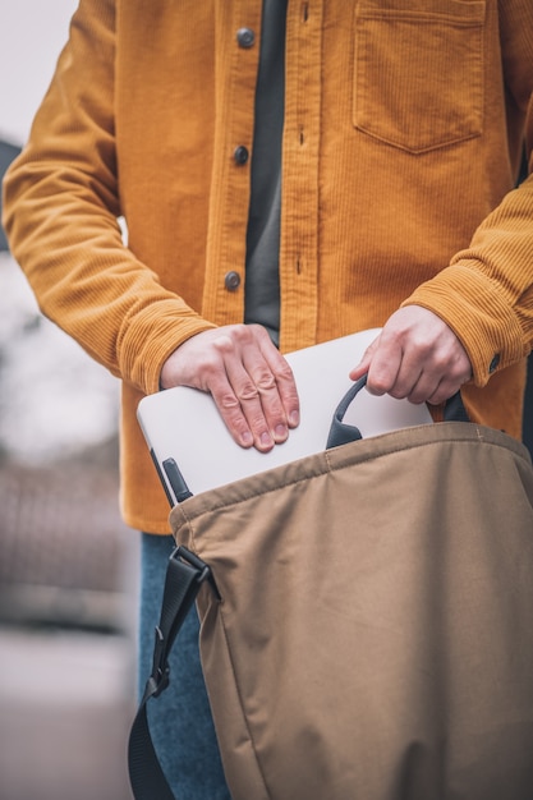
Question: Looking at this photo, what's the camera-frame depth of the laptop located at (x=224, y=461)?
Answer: The camera is 112.8 cm from the laptop located at (x=224, y=461).

